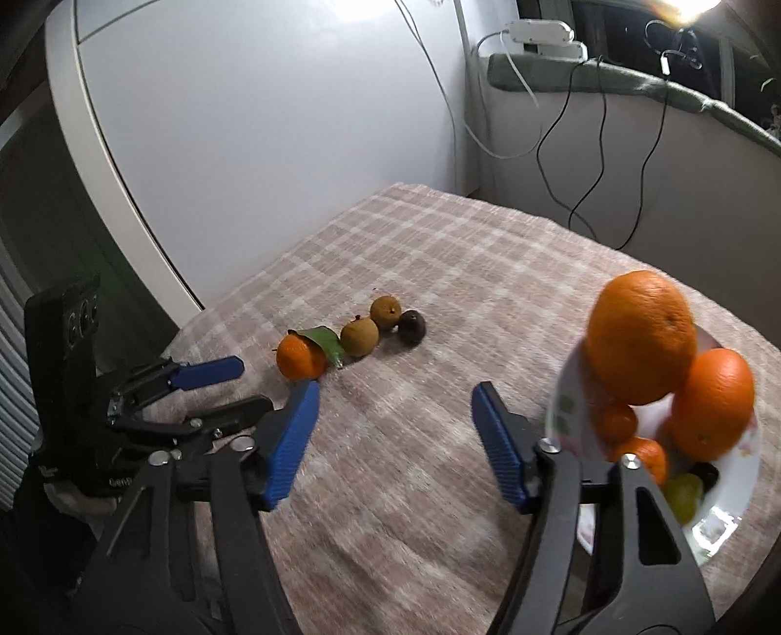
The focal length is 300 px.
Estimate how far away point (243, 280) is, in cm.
36.0
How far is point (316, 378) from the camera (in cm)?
21.0
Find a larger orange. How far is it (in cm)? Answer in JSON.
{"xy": [641, 333], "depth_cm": 10.5}
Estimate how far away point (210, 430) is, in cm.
12.6
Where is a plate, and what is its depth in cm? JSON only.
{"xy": [579, 393], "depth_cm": 14.3}
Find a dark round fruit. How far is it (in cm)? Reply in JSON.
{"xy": [410, 323], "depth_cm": 22.0}
